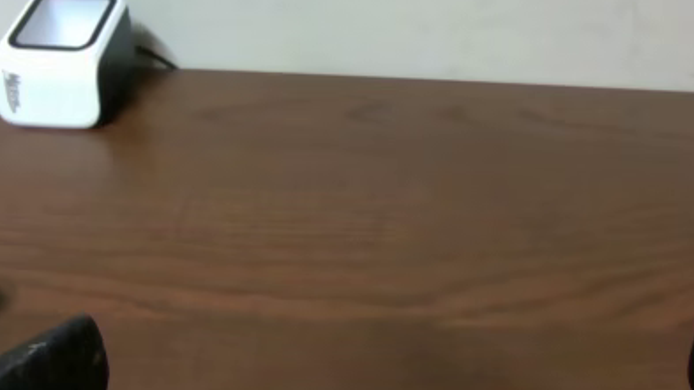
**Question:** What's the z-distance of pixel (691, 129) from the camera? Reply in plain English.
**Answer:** The range from the camera to pixel (691, 129) is 502 mm.

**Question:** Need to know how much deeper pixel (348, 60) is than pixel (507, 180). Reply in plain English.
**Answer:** The difference in camera distance, pixel (348, 60) minus pixel (507, 180), is 151 mm.

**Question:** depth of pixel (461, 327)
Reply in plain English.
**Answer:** From the lens, pixel (461, 327) is about 311 mm away.

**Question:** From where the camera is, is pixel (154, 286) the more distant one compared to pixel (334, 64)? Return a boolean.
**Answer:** false

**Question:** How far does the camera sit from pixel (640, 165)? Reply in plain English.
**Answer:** From the lens, pixel (640, 165) is about 450 mm away.

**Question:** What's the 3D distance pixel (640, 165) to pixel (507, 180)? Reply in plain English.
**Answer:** The distance from pixel (640, 165) to pixel (507, 180) is 120 mm.

